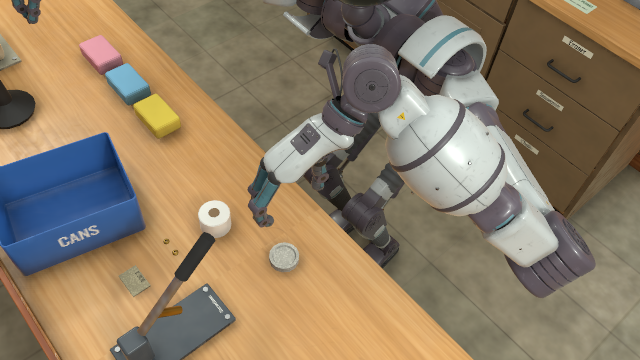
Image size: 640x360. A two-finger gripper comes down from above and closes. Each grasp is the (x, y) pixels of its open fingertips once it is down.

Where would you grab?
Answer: [[264, 257], [303, 257]]

